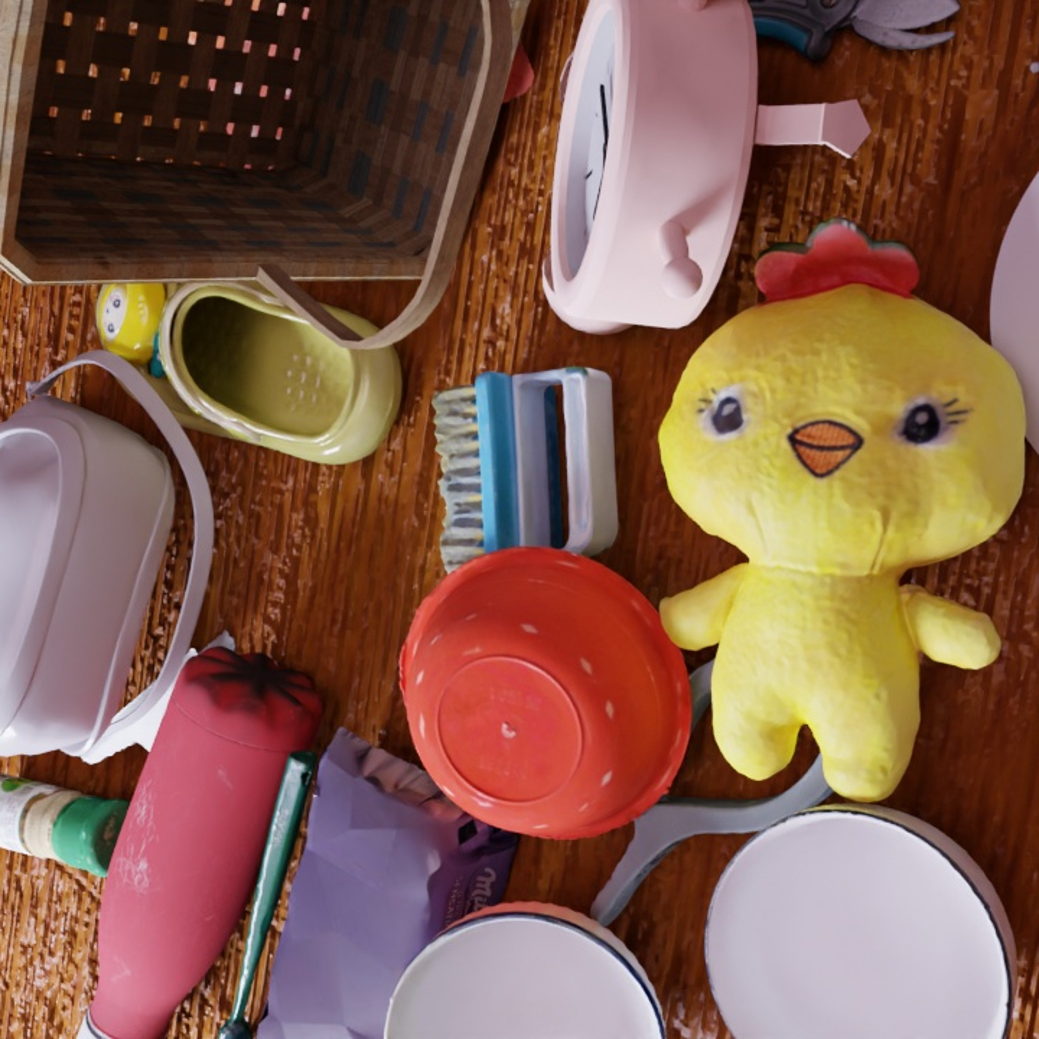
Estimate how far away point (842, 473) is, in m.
0.452
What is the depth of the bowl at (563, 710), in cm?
54.2
